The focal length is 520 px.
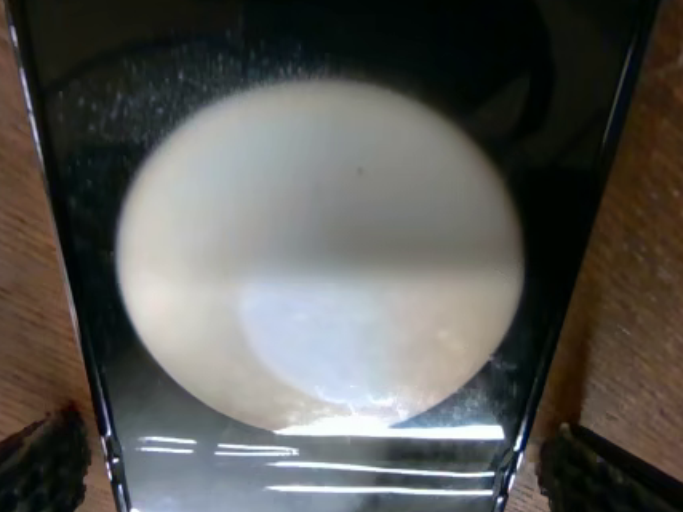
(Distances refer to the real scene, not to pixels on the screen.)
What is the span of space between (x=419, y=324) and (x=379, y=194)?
0.072 feet

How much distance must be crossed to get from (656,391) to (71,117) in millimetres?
107

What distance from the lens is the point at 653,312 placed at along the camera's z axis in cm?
8.8

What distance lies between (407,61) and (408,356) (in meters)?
0.044

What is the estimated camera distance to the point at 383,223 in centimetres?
7.3

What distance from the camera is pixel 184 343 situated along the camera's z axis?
0.082 meters

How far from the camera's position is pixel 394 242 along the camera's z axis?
0.244 feet

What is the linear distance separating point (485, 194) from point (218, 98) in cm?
3.8

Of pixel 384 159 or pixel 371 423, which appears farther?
pixel 371 423

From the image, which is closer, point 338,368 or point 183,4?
point 183,4

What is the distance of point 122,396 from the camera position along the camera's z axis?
0.288ft

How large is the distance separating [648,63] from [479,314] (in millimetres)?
41

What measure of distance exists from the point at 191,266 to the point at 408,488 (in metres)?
0.060

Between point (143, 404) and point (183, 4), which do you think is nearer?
point (183, 4)

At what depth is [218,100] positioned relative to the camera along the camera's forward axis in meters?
0.067

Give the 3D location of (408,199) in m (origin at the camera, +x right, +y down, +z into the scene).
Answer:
(0.009, -0.008, 0.072)

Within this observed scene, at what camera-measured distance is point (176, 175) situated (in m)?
0.071

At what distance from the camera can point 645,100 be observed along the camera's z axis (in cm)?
7.2

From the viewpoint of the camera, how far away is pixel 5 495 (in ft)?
0.234

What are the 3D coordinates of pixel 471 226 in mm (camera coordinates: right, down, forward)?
(18, -4, 74)

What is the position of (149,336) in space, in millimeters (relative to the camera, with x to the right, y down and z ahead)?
(-31, 13, 82)
